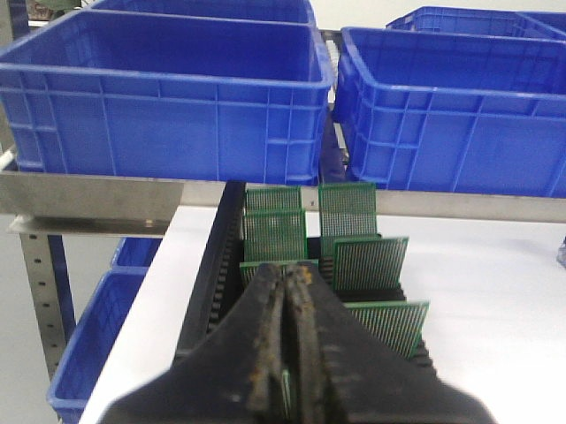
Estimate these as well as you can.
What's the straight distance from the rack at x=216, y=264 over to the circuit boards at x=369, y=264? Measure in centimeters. 14.2
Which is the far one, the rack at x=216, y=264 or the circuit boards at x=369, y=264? circuit boards
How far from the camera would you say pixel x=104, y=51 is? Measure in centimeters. 80.6
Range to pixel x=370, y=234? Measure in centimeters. 44.8
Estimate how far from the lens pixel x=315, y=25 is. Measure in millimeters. 805
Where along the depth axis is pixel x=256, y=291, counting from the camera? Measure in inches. 3.9
